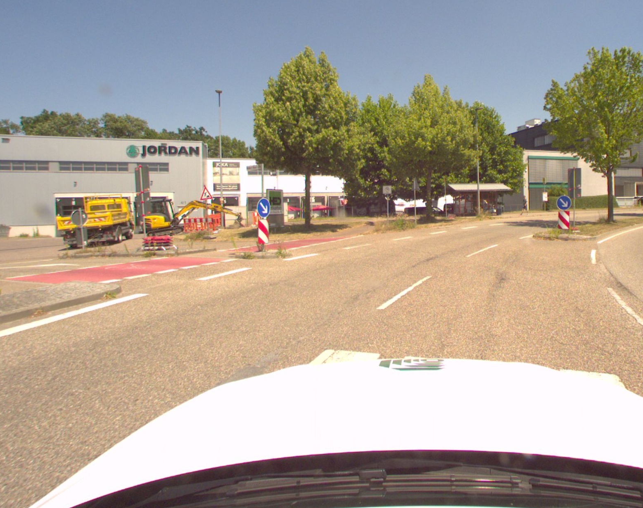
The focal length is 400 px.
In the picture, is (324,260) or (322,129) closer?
(324,260)

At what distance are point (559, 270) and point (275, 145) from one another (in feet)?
49.9

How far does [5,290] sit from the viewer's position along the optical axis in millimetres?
8784

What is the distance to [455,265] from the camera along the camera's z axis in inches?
380

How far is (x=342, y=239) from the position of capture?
1881 cm

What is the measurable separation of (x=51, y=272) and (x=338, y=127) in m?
14.0

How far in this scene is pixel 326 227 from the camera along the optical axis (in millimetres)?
25988

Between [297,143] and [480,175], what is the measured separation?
20.8 m

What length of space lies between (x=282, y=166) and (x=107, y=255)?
397 inches

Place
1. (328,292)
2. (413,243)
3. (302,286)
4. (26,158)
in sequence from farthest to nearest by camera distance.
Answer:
(26,158), (413,243), (302,286), (328,292)

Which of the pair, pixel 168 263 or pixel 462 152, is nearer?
pixel 168 263

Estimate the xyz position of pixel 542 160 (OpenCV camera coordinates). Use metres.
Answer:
(25.67, -10.44, 41.20)

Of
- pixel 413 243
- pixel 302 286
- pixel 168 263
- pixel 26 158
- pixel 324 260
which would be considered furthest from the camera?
pixel 26 158

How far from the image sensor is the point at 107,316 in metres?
6.51

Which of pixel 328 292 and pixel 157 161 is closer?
pixel 328 292

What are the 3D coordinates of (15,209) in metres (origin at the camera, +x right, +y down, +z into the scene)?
(-32.44, -5.25, 51.82)

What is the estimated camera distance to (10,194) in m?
51.5

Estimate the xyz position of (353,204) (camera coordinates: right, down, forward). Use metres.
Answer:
(3.29, -4.60, 37.51)

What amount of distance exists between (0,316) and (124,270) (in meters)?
4.63

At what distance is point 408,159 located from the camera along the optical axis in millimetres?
23248

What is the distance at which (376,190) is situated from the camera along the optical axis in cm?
3395

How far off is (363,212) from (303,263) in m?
28.3

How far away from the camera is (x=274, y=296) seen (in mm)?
7228
